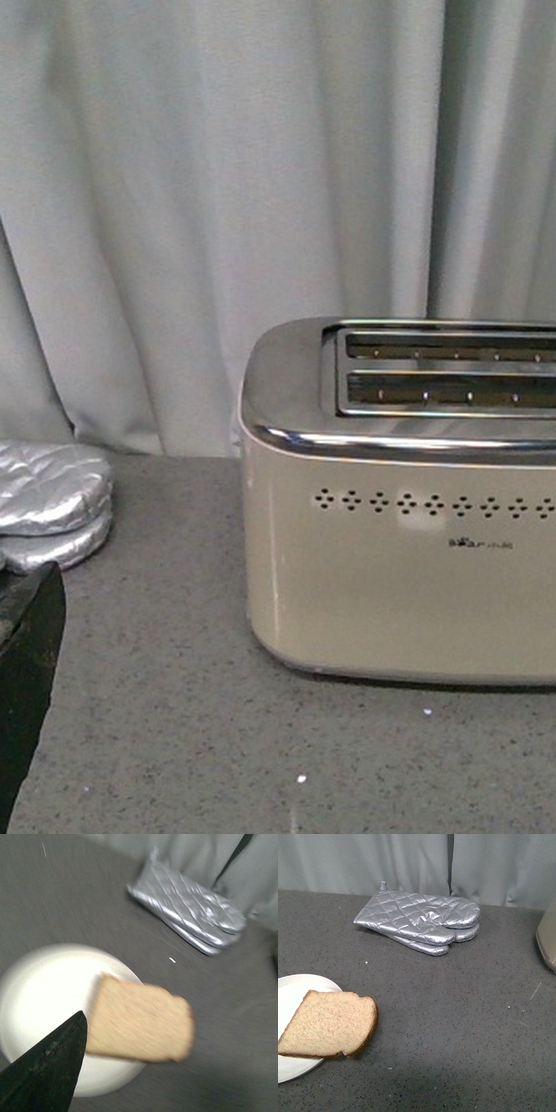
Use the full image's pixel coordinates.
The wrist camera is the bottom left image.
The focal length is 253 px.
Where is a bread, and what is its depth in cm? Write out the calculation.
Position in the image: (140, 1021)
Opposite edges: (89, 1012), (194, 1027)
Size in pixels = √((194 − 89)² + (1027 − 1012)²) = 106 px
Actual size ≈ 14.0 cm
Distance = focal length × actual size ÷ size in pixels = 253 × 14.0 ÷ 106 = 33.4 cm
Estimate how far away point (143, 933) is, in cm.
45.3
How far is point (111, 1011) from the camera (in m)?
0.318
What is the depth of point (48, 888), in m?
0.398
